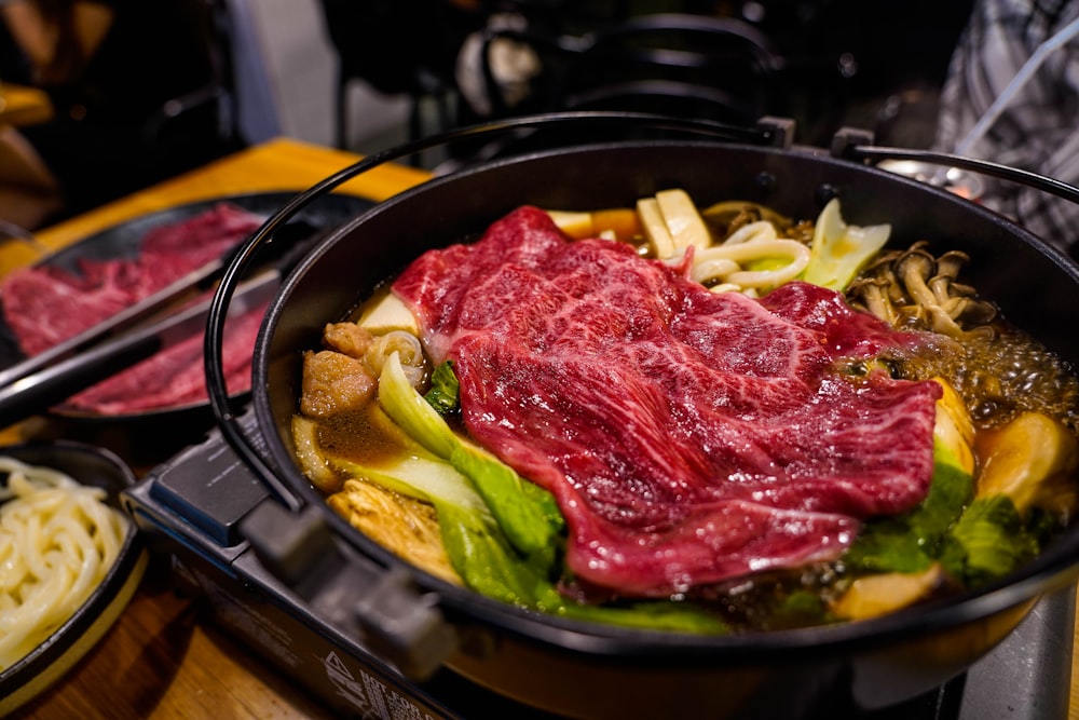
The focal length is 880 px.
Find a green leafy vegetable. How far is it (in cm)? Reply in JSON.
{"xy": [496, 519], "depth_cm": 27.0}
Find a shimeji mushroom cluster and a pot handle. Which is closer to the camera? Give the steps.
Shimeji mushroom cluster: pixel (922, 291), depth: about 35.1 cm
Pot handle: pixel (328, 185), depth: about 31.2 cm
Depths: 31.2 < 35.1
Closer: pot handle
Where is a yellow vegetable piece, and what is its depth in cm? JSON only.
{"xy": [887, 593], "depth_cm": 24.0}
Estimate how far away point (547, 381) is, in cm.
31.3
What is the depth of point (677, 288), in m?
0.36
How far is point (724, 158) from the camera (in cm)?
39.6
